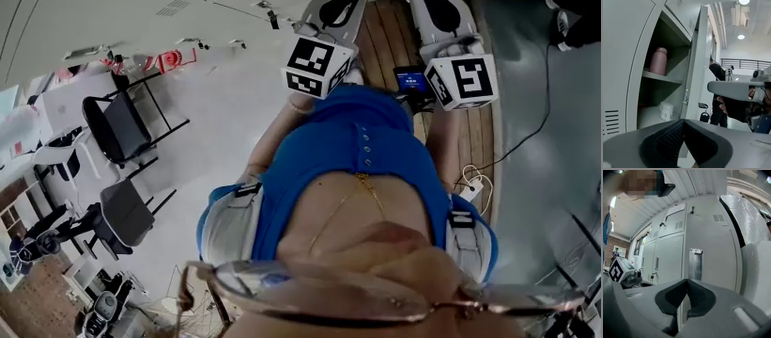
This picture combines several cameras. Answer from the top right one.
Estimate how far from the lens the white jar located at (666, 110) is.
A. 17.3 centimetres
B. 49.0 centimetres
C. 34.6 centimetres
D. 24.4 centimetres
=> C
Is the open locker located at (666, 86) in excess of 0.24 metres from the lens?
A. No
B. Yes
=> B
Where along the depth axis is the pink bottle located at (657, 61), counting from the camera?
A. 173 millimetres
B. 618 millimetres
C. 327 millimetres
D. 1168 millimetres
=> C
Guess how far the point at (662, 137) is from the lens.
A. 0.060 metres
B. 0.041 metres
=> A
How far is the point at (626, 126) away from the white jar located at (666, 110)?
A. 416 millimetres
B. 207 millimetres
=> B
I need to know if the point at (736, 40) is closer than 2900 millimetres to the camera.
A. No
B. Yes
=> A
